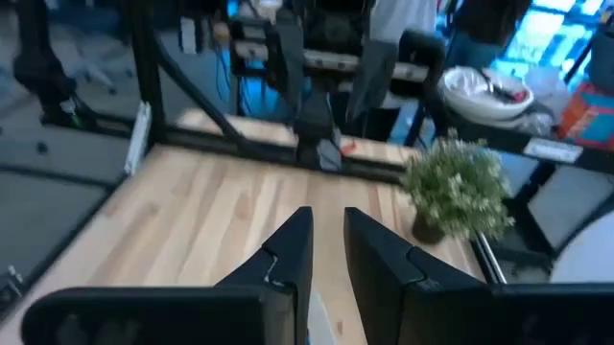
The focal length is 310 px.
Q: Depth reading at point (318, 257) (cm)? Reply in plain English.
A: Around 56.1 centimeters.
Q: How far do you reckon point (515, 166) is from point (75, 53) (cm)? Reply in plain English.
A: Looks like 342.4 centimeters.
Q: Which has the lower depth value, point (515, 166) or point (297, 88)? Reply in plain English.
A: Point (297, 88) sits closer.
